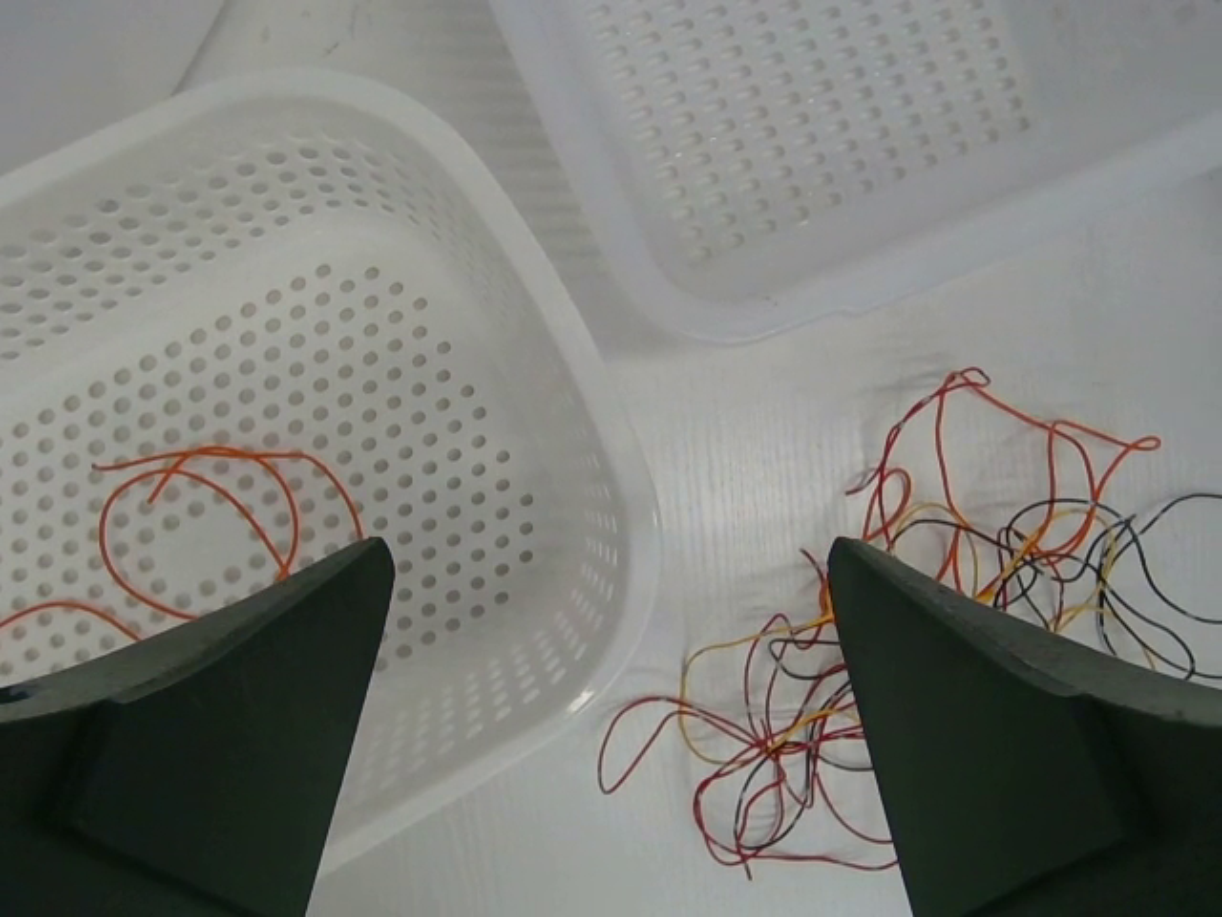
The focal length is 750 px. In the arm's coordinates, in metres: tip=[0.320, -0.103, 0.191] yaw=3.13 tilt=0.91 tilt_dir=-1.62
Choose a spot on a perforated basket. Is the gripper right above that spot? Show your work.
Perforated basket: at (277, 262)
Going straight down, the gripper lands at: (599, 525)
Error right in the picture ≈ -0.136 m
Error up in the picture ≈ 0.110 m
Picture right, in the arm's axes = (cos(yaw), sin(yaw)) = (cos(3.13), sin(3.13)) = (-1.000, 0.012)
Picture up, in the arm's axes = (-sin(yaw), cos(yaw)) = (-0.012, -1.000)
Move = error right * picture right + error up * picture up = -0.136 * (-1.000, 0.012) + 0.110 * (-0.012, -1.000) = (0.135, -0.112) m
Target = tip + move = (0.320, -0.103) + (0.135, -0.112) = (0.455, -0.215) m
Distance to move = sqrt(0.135^2 + (-0.112)^2) = 0.175 m
Lined up (within 0.02 m)? 0.175 >= 0.02, so no
